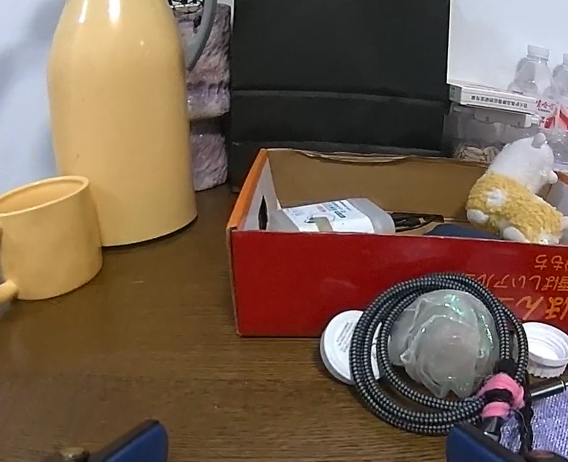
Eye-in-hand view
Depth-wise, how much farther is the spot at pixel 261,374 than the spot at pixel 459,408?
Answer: ~5.5 cm
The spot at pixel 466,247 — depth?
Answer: ~24.4 cm
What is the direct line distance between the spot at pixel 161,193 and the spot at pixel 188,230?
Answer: ~5.1 cm
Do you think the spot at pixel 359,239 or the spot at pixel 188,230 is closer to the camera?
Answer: The spot at pixel 359,239
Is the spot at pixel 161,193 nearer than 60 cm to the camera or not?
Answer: Yes
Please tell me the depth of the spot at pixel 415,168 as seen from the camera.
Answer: ~45.9 cm
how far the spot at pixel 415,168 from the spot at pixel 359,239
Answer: ~24.4 cm
